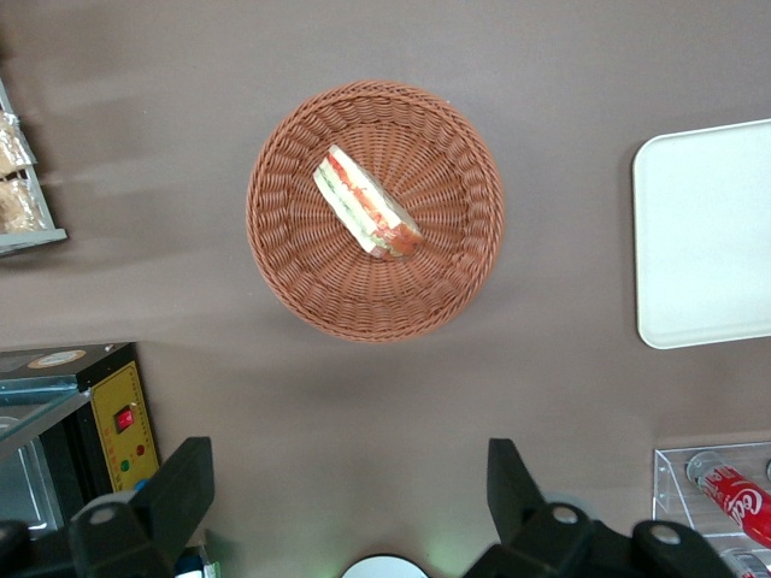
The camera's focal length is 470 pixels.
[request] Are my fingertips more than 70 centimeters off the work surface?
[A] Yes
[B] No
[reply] B
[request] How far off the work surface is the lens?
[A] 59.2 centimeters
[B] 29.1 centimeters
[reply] A
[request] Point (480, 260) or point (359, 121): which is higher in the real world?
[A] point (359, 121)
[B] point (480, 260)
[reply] B
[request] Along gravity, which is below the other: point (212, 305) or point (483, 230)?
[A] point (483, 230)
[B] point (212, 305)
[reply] B
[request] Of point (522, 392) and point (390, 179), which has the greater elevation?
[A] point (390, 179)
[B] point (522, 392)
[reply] A
